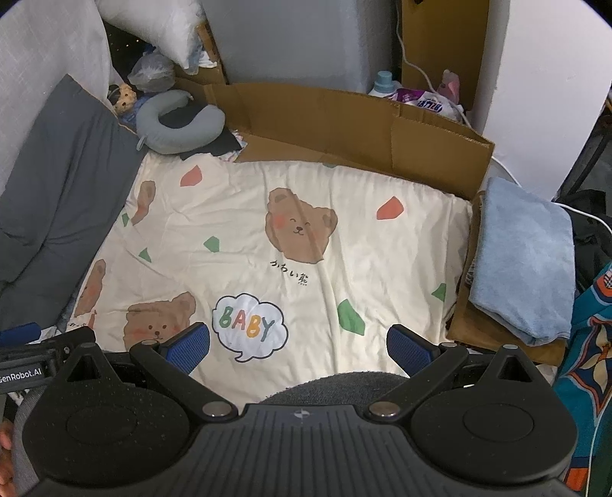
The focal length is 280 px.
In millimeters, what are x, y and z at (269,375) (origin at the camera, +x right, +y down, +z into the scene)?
(-61, 228, 512)

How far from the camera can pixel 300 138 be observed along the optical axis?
2.626ft

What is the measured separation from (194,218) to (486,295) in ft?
2.335

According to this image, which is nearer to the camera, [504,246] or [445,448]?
[445,448]

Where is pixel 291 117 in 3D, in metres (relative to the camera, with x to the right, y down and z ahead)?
(-0.026, -0.398, 0.744)

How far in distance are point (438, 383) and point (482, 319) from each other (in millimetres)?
480

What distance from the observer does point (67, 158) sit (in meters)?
0.580

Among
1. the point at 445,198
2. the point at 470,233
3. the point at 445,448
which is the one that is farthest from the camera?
the point at 445,198

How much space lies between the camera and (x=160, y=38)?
531mm

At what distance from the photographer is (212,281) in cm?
63.0

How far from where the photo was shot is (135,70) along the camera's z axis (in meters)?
0.624

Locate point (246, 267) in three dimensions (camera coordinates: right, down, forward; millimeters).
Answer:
(-123, 25, 634)

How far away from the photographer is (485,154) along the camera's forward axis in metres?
0.486

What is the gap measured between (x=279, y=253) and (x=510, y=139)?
601mm

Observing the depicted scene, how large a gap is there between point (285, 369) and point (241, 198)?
18.22 inches

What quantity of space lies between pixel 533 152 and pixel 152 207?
40.21 inches

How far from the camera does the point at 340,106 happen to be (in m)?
0.636

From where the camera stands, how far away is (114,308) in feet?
2.143

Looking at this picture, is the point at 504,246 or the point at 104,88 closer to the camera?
the point at 504,246

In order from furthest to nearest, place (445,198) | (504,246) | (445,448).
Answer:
(445,198) > (504,246) > (445,448)

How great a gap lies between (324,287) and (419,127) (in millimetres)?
408

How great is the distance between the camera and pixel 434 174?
63.0 centimetres

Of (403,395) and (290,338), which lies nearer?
(403,395)
